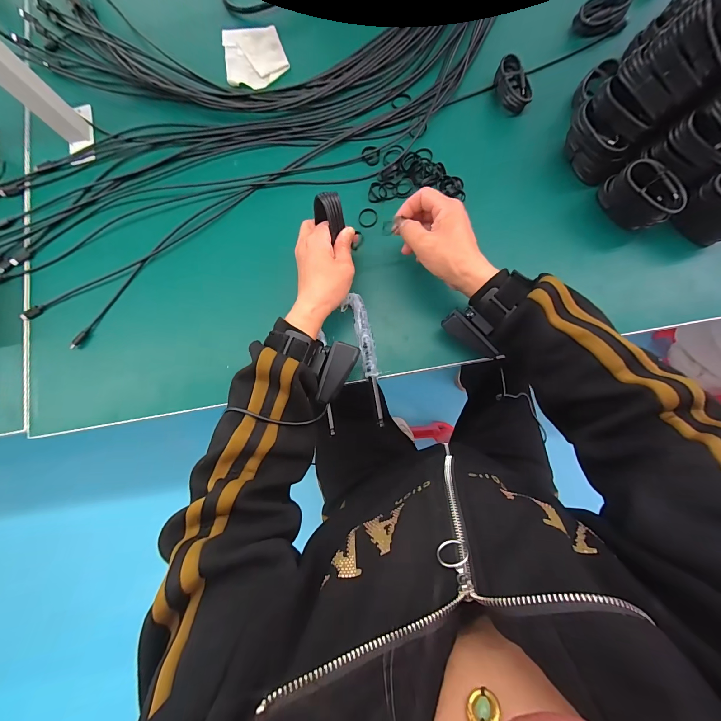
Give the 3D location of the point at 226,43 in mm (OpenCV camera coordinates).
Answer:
(-207, -495, 503)

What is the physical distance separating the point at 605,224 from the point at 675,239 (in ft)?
0.267

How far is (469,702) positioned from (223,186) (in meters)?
0.576

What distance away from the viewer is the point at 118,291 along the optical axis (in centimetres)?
45.1

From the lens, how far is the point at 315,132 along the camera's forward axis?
18.18 inches

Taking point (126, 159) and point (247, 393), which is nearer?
point (247, 393)

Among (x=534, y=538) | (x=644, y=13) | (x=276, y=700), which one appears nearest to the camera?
(x=276, y=700)

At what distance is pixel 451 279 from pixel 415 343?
0.109 meters

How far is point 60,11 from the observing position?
52.4cm

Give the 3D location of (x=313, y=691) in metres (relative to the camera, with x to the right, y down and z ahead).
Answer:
(-0.022, 0.156, 0.149)

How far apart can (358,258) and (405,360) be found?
156 millimetres

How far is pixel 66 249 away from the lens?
1.531 ft

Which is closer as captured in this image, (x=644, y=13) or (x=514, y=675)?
(x=514, y=675)

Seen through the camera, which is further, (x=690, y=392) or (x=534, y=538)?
(x=690, y=392)

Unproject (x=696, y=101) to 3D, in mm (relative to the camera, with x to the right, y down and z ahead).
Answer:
(343, -263, 323)

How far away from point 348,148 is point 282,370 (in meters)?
0.349

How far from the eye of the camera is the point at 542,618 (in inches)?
5.99

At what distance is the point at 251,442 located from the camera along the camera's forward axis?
294mm

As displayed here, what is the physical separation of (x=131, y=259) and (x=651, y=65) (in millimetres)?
649

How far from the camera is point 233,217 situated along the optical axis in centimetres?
45.7

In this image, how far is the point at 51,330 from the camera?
17.71 inches

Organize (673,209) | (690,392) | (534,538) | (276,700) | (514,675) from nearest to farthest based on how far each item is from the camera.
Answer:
1. (276,700)
2. (514,675)
3. (534,538)
4. (690,392)
5. (673,209)

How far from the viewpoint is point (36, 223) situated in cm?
47.8
